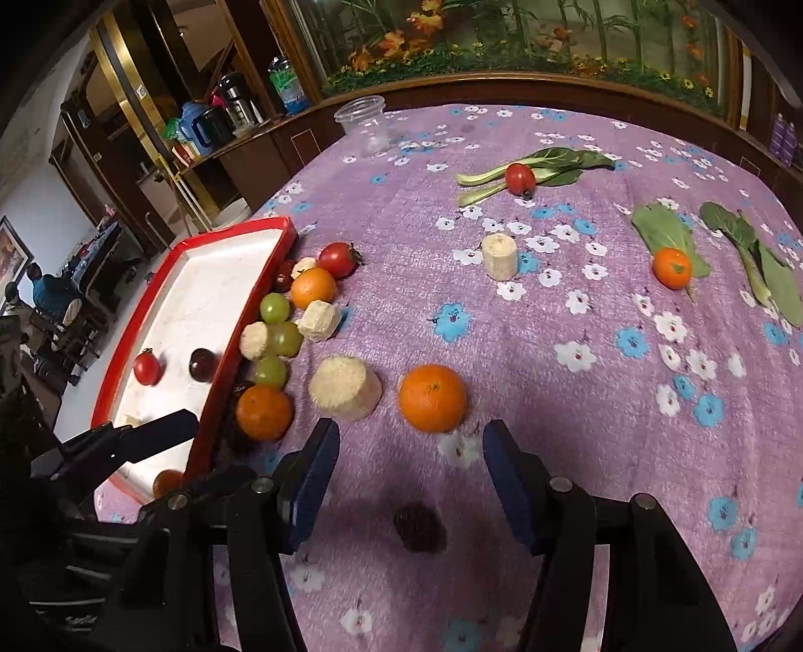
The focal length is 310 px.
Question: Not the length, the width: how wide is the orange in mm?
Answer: 37

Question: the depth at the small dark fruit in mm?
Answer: 138

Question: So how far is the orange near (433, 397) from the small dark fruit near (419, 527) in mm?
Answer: 68

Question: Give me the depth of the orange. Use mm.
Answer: 149

